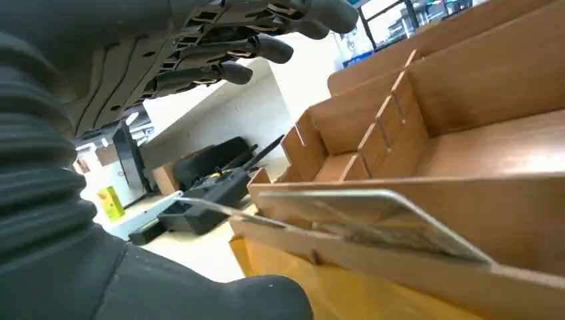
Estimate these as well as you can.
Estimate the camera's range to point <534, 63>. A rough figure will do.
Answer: 0.13 m
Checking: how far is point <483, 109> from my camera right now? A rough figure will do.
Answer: 0.16 m
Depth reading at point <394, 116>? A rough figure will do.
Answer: 0.16 m
